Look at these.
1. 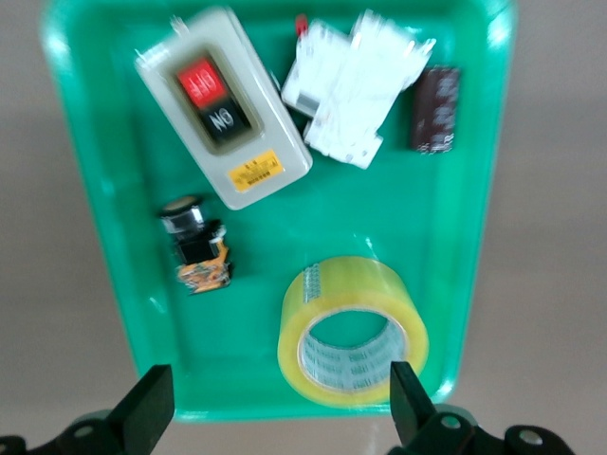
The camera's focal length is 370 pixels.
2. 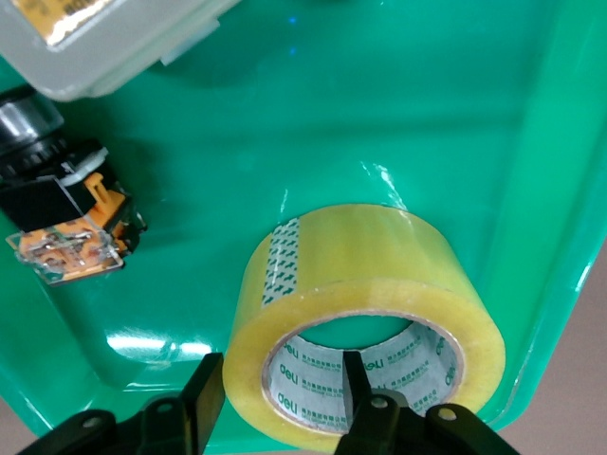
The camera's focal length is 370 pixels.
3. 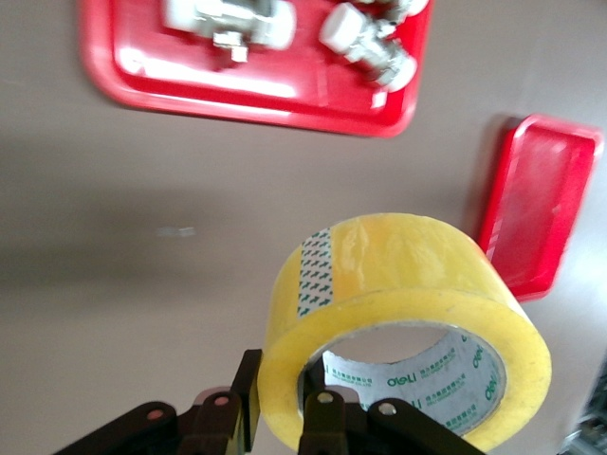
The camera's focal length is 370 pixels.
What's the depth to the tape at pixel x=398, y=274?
The tape at pixel x=398, y=274 sits about 0.121 m away.

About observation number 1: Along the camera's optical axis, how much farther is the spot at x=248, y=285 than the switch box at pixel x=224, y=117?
About 0.103 m further away.

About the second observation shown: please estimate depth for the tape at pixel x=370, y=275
Roughly 0.121 m from the viewpoint.

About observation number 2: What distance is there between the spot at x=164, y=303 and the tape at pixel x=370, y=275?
Approximately 0.115 m.

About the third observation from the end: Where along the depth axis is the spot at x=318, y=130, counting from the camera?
About 0.217 m from the camera.

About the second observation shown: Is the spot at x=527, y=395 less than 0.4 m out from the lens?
yep

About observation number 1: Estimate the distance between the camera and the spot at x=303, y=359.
Maybe 0.276 m.

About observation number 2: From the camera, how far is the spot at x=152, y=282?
Maybe 0.177 m.

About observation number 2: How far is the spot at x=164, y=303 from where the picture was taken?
The camera is 0.185 m from the spot at x=164, y=303.

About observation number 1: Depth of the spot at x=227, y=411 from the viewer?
0.321 m, roughly.

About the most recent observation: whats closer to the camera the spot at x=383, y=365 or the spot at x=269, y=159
The spot at x=383, y=365 is the nearer one.

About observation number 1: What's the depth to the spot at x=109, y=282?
Approximately 0.299 m.

